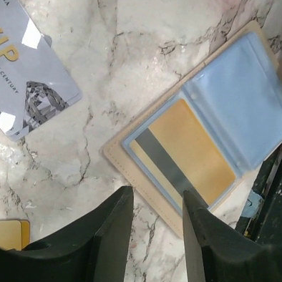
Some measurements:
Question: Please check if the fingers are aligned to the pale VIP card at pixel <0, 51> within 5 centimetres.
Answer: no

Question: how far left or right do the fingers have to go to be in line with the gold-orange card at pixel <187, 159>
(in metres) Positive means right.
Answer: 0.022

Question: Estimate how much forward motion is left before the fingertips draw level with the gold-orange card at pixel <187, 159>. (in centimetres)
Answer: 6.0

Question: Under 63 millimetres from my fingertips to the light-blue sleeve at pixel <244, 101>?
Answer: no

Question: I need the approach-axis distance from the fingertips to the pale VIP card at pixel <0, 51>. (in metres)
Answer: 0.077

